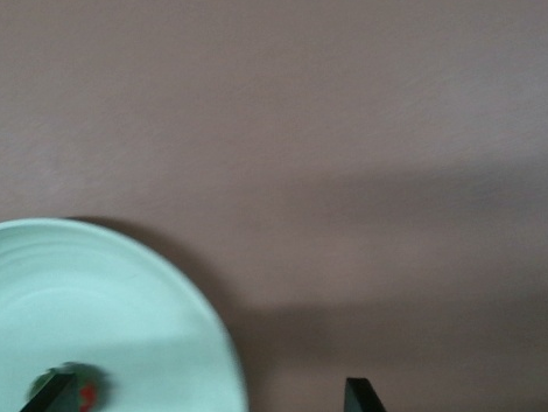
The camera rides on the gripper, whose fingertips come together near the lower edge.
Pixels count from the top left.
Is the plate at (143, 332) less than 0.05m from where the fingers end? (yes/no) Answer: No.
